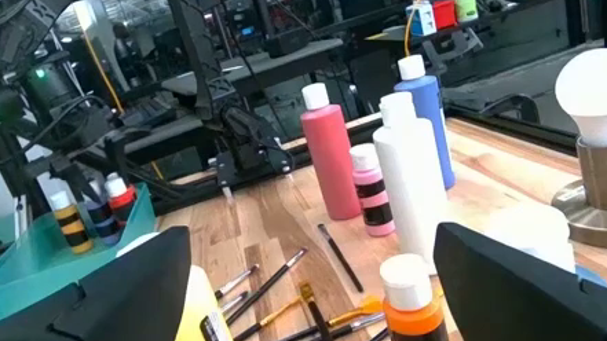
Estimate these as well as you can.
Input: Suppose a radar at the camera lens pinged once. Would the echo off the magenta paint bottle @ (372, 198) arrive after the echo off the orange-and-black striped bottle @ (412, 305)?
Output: yes
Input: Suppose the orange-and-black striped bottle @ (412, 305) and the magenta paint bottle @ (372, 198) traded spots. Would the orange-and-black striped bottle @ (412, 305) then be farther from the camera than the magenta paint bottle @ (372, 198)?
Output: yes
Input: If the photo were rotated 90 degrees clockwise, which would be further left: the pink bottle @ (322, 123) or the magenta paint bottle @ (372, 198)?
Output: the magenta paint bottle
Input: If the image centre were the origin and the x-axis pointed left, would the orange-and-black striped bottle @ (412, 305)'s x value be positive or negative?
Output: negative
